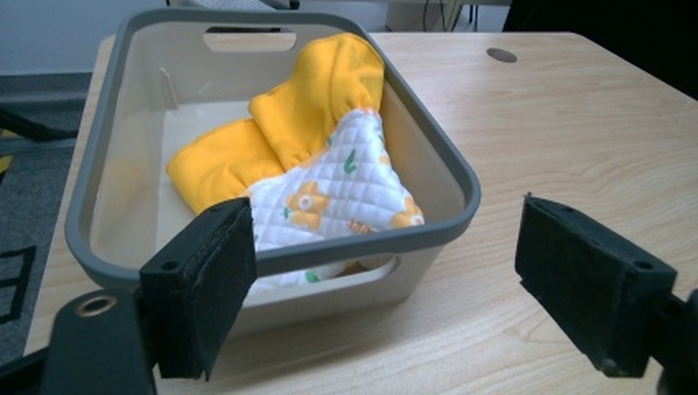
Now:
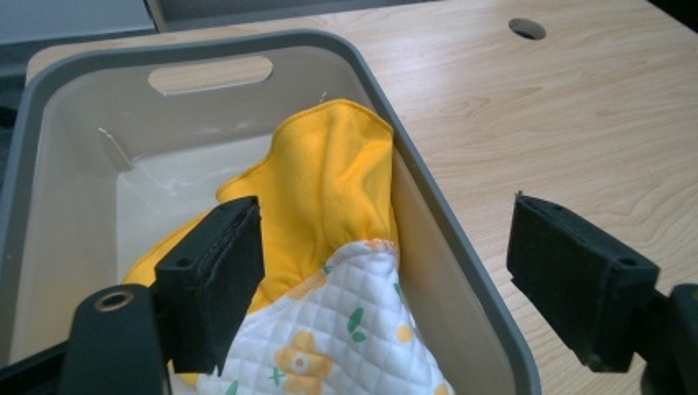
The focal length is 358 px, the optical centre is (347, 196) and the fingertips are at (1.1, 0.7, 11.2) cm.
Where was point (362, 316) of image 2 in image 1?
[354, 155]
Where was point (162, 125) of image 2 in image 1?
[206, 77]
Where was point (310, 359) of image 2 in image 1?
[313, 199]
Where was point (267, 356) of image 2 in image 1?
[280, 202]
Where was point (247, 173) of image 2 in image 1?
[273, 92]
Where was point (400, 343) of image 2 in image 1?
[381, 164]
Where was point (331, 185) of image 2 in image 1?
[338, 76]
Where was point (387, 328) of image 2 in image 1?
[373, 155]
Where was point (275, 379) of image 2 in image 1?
[285, 214]
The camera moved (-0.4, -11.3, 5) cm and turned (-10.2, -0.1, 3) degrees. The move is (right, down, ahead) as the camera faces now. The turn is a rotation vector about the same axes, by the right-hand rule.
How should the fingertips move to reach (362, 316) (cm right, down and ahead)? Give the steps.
Same point in image 1: (354, 155)
Lens distortion: small
Corrected for the turn = (354, 155) rotated by (10.2, 0.1, -3) degrees = (351, 88)
Disparity in y = 88 - 316 = -228 px
Pixels from centre = 88 - 196 = -108 px
Depth = (focal length * move down - pixels from centre * move ahead) / disparity = (358 * (-11.3) - (-108) * 5) / (-228) = (-4045.4 - (-540)) / (-228) = -3505.4 / (-228) = 15.4 cm
Right of the camera = (x - centre x) * depth / focal length = (362 - 347) * 15.4 / 358 = 0.6 cm
Down from the camera = (y - centre y) * depth / focal length = (316 - 196) * 15.4 / 358 = 5.2 cm
Offset = (right, down, depth) - fingertips = (0.6, 5.2, 15.4) - (1.1, 0.7, 11.2) = (-0.5, 4.5, 4.2) cm
Between the fingers? no
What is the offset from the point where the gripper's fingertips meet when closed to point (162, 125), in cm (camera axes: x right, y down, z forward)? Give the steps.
Same point in image 1: (206, 77)
Lens distortion: small
Corrected for the turn = (206, 77) rotated by (10.2, 0.1, -3) degrees = (187, 10)
Disparity in y = 10 - 125 = -115 px
Pixels from centre = 10 - 196 = -186 px
Depth = (focal length * move down - pixels from centre * move ahead) / disparity = (358 * (-11.3) - (-186) * 5) / (-115) = (-4045.4 - (-930)) / (-115) = -3115.4 / (-115) = 27.1 cm
Right of the camera: about -14.2 cm
Down from the camera: about -5.4 cm
Offset = (right, down, depth) - fingertips = (-14.2, -5.4, 27.1) - (1.1, 0.7, 11.2) = (-15.3, -6.1, 15.9) cm
Between the fingers? no
